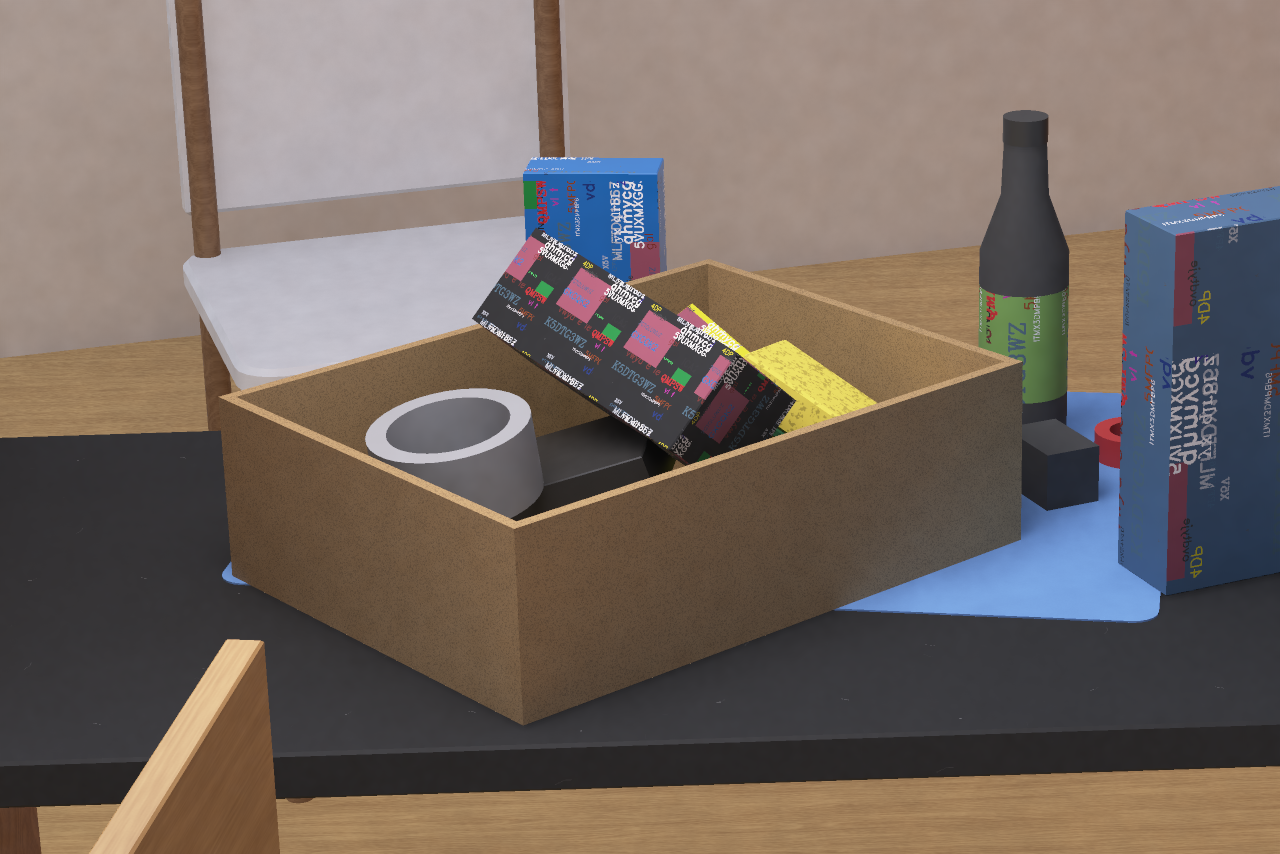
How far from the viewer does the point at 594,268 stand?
207.9cm

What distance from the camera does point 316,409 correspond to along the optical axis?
211.0 cm

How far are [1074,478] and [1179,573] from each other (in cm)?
15.6

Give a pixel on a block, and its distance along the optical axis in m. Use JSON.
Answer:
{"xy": [1058, 465], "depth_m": 2.164}

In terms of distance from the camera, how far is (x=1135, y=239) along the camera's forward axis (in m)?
2.000

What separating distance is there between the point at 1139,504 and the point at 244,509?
1.811ft

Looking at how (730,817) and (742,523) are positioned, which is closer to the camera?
(742,523)

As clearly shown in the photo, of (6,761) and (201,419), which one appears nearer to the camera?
(6,761)

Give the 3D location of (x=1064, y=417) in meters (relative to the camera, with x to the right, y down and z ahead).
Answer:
(0.288, -0.006, 2.269)

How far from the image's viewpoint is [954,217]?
16.431ft

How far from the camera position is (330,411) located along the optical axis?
2.118 m

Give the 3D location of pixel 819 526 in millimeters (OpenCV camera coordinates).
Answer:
(108, 60, 2006)

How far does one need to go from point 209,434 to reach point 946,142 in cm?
274.9

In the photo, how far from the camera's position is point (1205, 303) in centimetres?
198.0

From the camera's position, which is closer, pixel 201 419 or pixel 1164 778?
pixel 1164 778

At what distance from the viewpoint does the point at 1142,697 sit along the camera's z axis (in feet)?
6.250

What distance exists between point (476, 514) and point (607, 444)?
19.8 centimetres

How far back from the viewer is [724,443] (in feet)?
6.612
